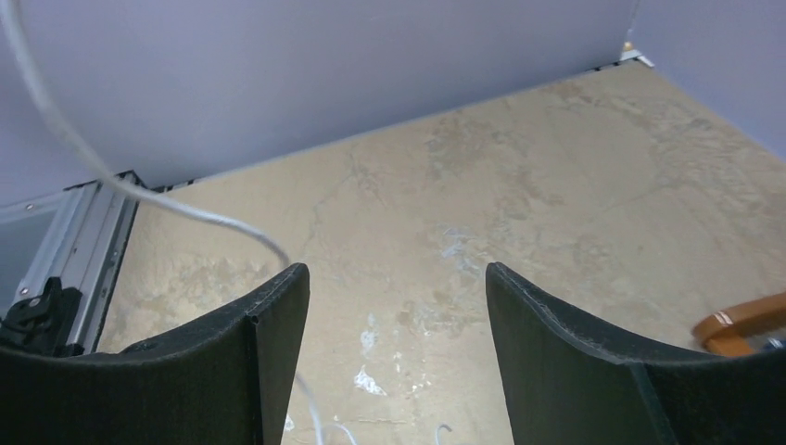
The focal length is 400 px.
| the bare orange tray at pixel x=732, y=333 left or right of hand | Right. |
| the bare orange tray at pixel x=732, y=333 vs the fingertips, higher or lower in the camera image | Lower. |
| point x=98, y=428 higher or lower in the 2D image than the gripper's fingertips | Lower. |
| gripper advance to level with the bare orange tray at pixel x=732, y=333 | 1.3in. |
